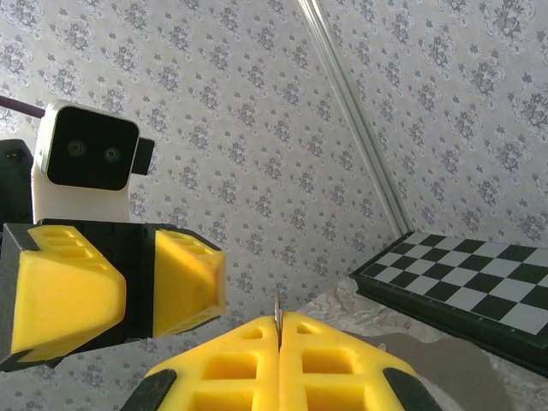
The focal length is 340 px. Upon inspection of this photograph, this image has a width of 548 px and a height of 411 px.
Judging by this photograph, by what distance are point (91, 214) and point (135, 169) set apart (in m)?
0.036

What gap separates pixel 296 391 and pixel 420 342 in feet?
1.647

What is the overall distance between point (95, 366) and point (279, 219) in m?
0.476

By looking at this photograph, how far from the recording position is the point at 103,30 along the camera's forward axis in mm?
636

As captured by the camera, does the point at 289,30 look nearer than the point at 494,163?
No

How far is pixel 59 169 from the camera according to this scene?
172 mm

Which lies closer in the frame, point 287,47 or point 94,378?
point 94,378

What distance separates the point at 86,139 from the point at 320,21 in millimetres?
718

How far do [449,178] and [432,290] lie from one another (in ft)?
0.851

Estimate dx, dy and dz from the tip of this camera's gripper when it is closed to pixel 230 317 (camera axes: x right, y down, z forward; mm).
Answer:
(-99, 211, 645)

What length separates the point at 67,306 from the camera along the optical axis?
111mm

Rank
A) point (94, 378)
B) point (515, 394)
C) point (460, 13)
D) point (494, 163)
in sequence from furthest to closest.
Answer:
point (94, 378), point (494, 163), point (460, 13), point (515, 394)

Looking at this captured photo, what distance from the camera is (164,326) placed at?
0.172m

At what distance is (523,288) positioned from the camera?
0.430 m

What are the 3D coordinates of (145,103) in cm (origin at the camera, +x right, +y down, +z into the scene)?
(-26.0, -20.5, 66.5)

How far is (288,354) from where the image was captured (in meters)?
0.069

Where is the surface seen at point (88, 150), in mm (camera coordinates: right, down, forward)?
(-100, -30, 178)

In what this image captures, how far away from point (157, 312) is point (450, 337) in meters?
0.441

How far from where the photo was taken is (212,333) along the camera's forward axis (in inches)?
28.61

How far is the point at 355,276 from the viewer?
660 millimetres

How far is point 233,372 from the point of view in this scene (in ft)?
0.240

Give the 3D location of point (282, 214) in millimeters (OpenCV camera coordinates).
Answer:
(16, 20, 767)

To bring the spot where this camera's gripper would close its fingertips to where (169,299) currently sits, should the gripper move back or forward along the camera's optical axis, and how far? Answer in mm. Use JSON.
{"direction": "forward", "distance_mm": 77}

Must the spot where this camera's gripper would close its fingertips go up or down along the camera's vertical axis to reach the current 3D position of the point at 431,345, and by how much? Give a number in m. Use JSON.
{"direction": "down", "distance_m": 0.162}

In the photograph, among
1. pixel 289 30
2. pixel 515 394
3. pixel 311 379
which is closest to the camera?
pixel 311 379

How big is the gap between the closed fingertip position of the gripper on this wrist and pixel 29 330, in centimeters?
8.5

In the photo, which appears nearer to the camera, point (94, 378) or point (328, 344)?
point (328, 344)
